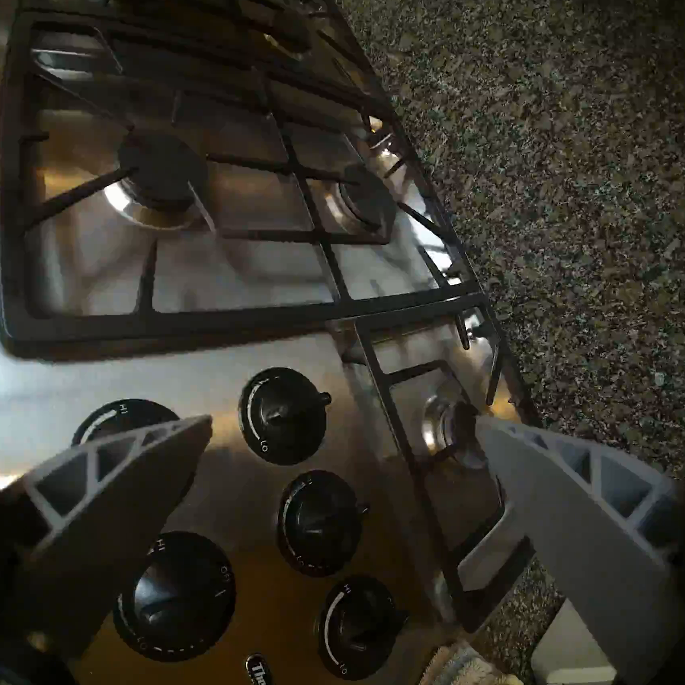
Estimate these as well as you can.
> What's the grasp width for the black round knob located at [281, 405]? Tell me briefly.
The estimated width of the black round knob located at [281, 405] is 6.5 cm.
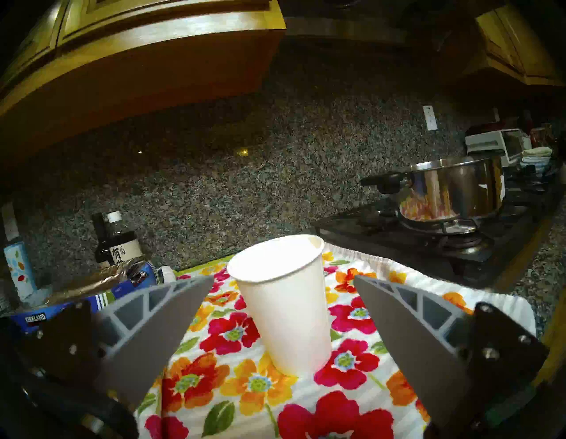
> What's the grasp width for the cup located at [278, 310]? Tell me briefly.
The estimated width of the cup located at [278, 310] is 6.3 cm.
